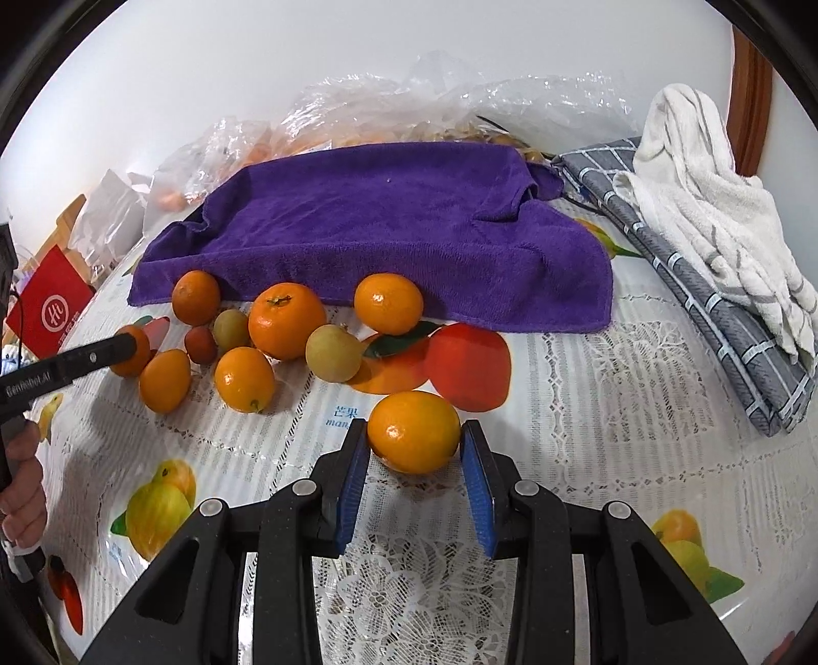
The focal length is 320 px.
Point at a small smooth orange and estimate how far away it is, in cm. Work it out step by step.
Location: (387, 301)
Opposite edges: (354, 297), (422, 310)
Apparent span = √((422 - 354)² + (310 - 297)²) = 69 px
Real span ≈ 3.5 cm
Distance = focal length × real span / apparent span = 320 × 3.5 / 69 = 16.2 cm
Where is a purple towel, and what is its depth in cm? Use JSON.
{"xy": [455, 218], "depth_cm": 23.1}
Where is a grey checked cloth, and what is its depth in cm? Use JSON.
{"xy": [594, 167], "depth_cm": 23.2}
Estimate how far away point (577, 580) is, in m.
0.084
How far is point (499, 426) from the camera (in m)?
0.133
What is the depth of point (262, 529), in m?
0.057
